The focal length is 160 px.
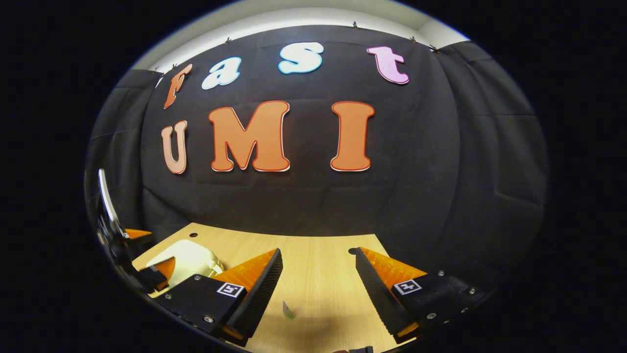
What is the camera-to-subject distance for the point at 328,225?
2.309 feet

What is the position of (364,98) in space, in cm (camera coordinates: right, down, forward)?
(19.8, -36.1, 51.0)

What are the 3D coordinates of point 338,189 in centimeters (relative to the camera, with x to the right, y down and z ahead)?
(10.1, 3.6, 63.9)

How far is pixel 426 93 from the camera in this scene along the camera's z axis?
469 mm

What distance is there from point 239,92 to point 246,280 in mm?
699

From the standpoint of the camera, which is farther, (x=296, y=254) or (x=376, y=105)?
(x=296, y=254)

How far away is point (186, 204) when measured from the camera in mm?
690

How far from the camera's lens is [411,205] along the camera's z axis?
0.617 m

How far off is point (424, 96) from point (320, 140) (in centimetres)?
55.3

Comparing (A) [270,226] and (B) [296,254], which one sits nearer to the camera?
(B) [296,254]

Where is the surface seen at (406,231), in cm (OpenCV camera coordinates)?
(45.1, 27.3, 63.1)

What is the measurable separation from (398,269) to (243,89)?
0.741 m

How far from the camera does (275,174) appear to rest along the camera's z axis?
2.035 ft

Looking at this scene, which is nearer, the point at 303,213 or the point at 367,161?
the point at 367,161

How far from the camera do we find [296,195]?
0.652m

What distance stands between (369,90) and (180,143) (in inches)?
35.37

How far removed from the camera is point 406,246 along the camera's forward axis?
63.7 cm

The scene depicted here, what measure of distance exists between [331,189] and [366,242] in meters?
0.325

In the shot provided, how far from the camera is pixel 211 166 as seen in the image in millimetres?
610

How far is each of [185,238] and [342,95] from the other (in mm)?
1113

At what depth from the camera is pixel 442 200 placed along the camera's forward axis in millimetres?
505
